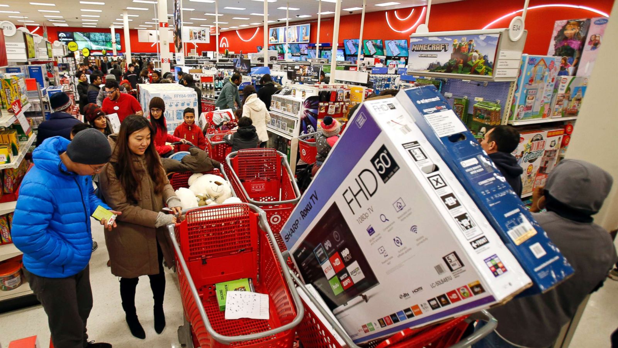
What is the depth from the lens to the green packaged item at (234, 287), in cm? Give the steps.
Opposite edges: (216, 298), (254, 290)
Actual size across the view ≈ 25.6 cm
Apparent size = √((254 - 216)² + (298 - 290)²) = 39 px
Focal length ≈ 340 px
Distance from the camera = focal length · actual size / apparent size = 340 · 25.6 / 39 = 223.2 cm
